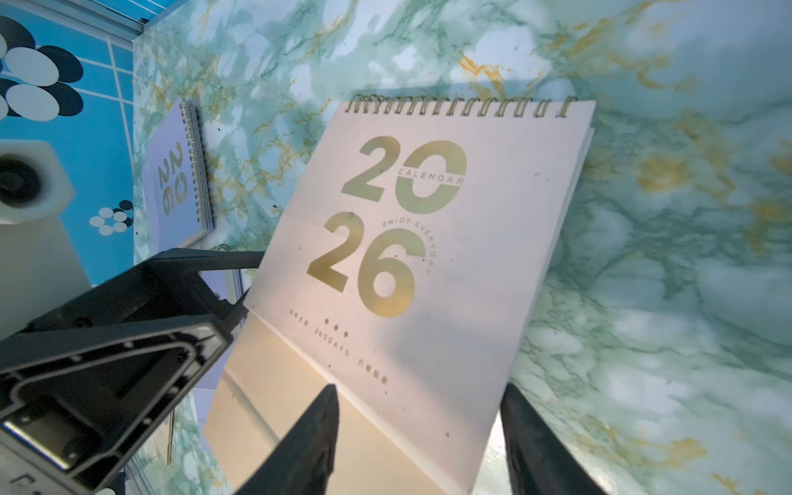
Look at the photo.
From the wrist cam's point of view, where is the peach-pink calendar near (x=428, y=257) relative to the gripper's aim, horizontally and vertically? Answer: 0.01 m right and 0.03 m up
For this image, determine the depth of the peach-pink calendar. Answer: 0.11 m
